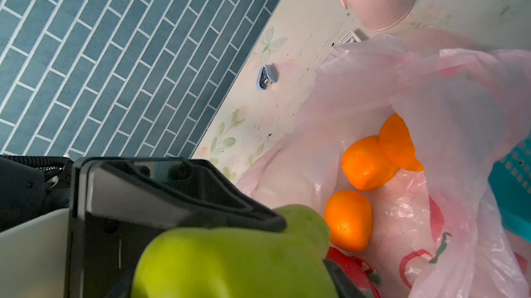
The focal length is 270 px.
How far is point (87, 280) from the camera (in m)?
0.12
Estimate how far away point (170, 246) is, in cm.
7.5
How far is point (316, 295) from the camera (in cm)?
6.9
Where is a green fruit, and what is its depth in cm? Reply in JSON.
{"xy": [236, 285], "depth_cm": 6.6}
